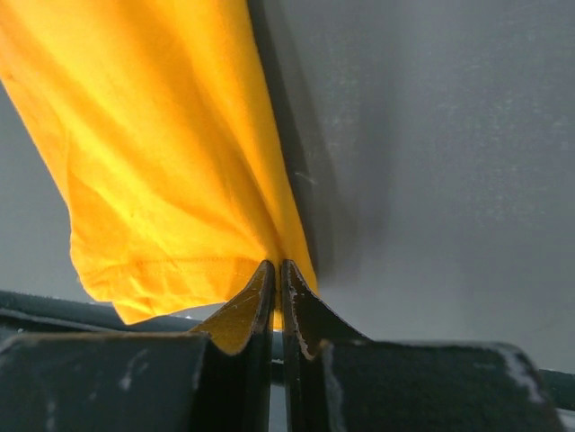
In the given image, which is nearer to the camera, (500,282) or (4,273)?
(500,282)

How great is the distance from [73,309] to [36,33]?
20.3cm

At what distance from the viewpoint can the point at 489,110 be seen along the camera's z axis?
5.04 inches

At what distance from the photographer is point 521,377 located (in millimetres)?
32

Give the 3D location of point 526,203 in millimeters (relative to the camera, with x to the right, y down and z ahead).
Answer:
(93, -6, 135)

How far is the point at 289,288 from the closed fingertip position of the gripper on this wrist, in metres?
0.041

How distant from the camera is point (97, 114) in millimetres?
169

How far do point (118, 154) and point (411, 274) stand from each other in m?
0.153

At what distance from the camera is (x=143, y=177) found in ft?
0.569

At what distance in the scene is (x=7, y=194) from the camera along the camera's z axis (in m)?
0.244

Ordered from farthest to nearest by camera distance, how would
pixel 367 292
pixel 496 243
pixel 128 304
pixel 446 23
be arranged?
pixel 128 304, pixel 367 292, pixel 496 243, pixel 446 23

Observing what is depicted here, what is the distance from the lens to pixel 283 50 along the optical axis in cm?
14.5

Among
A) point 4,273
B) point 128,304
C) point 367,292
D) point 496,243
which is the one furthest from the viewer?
point 4,273

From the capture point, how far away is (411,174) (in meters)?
0.146

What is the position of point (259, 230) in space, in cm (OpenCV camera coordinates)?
(-1.2, 0.5, 15.7)

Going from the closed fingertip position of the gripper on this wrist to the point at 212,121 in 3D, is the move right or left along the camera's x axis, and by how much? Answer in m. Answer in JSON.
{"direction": "left", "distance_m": 0.029}

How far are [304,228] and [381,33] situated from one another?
89 millimetres

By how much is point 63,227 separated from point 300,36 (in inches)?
7.87

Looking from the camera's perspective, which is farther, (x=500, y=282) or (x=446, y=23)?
(x=500, y=282)

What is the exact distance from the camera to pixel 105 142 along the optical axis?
172 mm

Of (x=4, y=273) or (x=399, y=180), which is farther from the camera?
(x=4, y=273)

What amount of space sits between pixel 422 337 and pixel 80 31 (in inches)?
8.41

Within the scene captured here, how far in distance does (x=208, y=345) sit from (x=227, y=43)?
5.12 inches

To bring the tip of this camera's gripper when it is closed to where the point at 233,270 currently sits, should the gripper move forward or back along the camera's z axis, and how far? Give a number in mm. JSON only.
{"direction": "forward", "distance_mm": 26}

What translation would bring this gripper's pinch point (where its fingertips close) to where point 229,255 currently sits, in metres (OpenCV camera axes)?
(-0.025, -0.002, 0.024)

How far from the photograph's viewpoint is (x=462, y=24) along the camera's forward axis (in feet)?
0.398

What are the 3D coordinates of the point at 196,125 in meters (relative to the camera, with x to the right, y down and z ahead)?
(-0.040, -0.041, 0.154)
